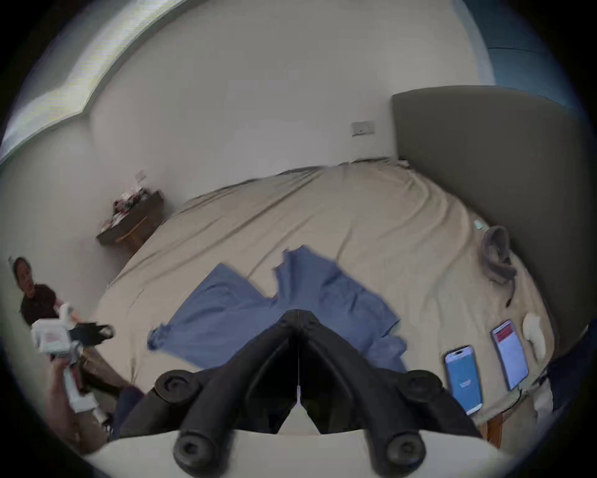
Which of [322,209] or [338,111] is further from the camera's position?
[338,111]

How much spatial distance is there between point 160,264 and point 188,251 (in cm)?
18.7

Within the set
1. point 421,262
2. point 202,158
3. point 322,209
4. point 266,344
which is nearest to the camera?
point 266,344

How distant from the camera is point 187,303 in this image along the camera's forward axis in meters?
0.463

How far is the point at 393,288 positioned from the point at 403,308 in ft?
0.190

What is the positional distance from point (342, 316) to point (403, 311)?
0.139m

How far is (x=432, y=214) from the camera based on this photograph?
544 millimetres

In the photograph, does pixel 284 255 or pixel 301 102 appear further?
pixel 301 102

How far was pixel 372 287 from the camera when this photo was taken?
393 millimetres

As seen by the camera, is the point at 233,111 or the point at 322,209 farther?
the point at 233,111

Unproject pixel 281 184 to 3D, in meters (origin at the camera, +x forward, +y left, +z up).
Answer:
(1.137, 0.110, 0.368)

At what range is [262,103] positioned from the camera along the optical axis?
101.2 cm

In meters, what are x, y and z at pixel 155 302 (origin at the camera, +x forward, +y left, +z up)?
(0.494, 0.536, -0.238)

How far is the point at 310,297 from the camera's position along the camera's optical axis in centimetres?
41.2

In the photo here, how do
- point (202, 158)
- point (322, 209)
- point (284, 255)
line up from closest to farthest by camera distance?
point (284, 255), point (322, 209), point (202, 158)

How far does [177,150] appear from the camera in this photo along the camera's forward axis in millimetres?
1206

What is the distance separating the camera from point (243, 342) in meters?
0.347

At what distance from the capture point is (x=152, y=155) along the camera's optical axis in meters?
1.206

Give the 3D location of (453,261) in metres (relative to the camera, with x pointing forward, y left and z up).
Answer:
(0.370, -0.435, -0.061)

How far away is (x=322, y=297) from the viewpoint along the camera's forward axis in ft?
1.333

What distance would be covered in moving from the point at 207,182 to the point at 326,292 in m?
1.487

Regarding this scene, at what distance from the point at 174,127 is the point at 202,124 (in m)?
0.301

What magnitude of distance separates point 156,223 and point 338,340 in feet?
6.962
